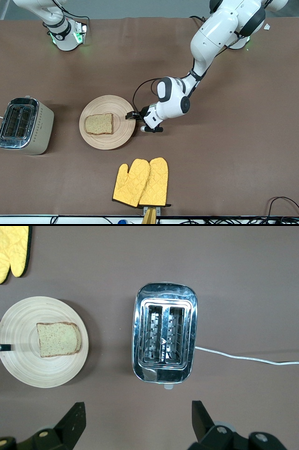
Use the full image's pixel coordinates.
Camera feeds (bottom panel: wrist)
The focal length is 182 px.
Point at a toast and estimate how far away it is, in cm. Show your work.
Pixel: (58, 339)
Edges: (39, 340), (81, 336)
Span in pixels = sqrt((81 - 39)^2 + (340 - 336)^2) = 42 px
Actual span: about 14.0 cm
Depth = focal length * actual span / span in pixels = 182 * 14.0 / 42 = 60.7 cm
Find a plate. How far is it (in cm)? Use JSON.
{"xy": [28, 371], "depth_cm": 61.2}
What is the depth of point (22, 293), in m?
0.617
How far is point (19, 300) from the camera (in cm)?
61.9
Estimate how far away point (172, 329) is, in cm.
52.5
